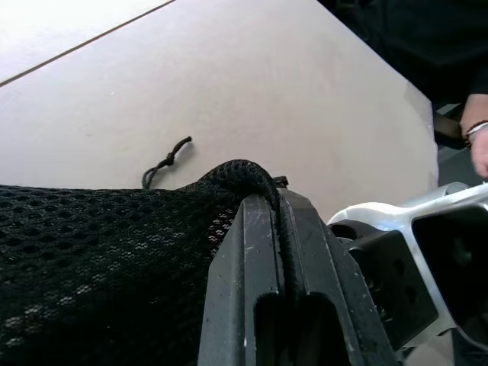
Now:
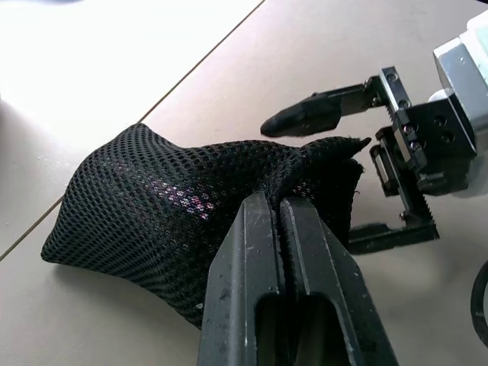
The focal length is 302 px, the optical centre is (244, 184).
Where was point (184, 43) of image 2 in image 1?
[78, 10]
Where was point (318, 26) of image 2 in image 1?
[243, 39]
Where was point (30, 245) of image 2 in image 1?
out of view
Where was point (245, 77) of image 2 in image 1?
[146, 75]
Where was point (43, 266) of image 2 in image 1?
out of view
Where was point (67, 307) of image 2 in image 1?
out of view
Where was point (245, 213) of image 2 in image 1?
on the gripper
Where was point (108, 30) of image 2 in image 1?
out of view
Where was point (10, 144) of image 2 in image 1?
out of view
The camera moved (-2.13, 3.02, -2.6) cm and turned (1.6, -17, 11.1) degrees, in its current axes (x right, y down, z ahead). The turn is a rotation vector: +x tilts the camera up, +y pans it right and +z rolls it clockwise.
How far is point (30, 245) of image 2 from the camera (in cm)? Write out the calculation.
In image 1: out of view, so can't triangulate
Estimated depth: about 16.8 cm
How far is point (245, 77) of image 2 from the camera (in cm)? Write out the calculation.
In image 1: (146, 75)
Lens distortion: small
With the camera's turn undone = (146, 75) rotated by (-1.6, 17, -11.1) degrees = (222, 101)
Parallax in y = 101 - 77 = 24 px
Pixels from centre = 101 - 184 = -83 px
Depth = (focal length * move down - pixels from centre * move ahead) / parallax = (302 * 3.02 - (-83) * (-2.6)) / 24 = (912.04 - 215.8) / 24 = 696.24 / 24 = 29.0 cm
